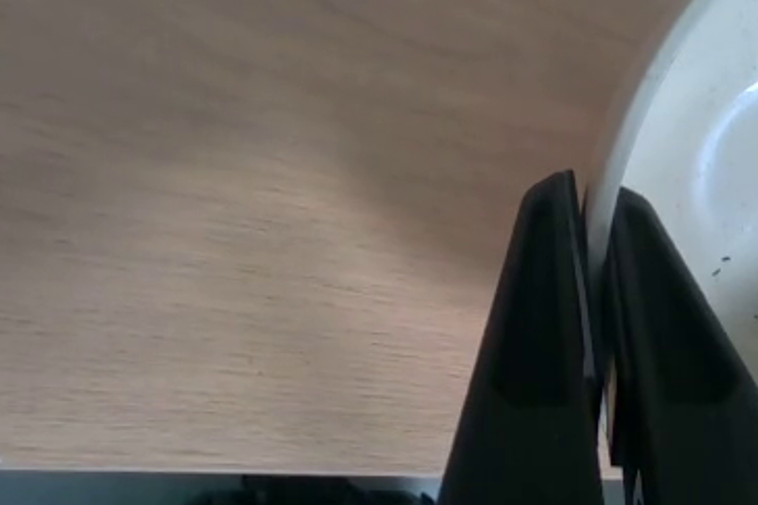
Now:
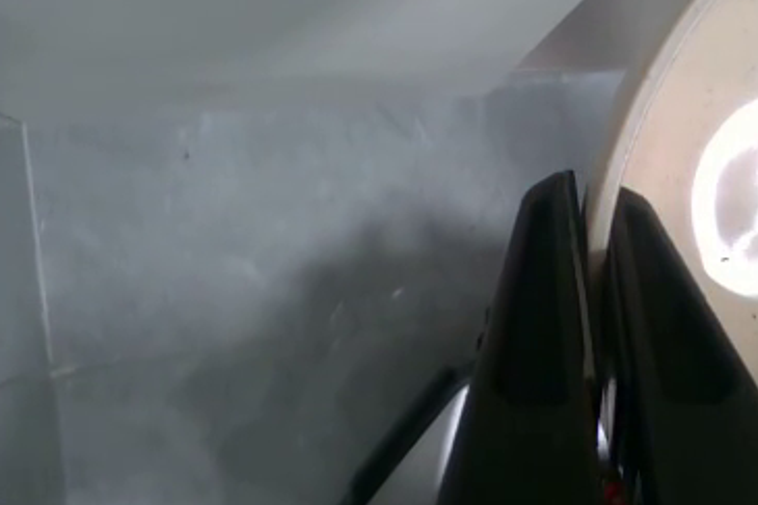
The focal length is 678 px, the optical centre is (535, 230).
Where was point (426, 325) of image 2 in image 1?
[194, 479]
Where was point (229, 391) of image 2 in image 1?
out of view
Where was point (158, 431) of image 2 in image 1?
out of view
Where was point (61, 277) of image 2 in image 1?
out of view
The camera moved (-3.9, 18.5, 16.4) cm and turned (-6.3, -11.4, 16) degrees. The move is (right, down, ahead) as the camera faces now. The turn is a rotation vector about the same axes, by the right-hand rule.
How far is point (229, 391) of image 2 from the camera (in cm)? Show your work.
Same point in image 1: out of view, so can't triangulate
Depth ≈ 68.0 cm
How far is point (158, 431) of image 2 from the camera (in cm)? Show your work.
Same point in image 1: out of view, so can't triangulate
Depth ≈ 66.1 cm
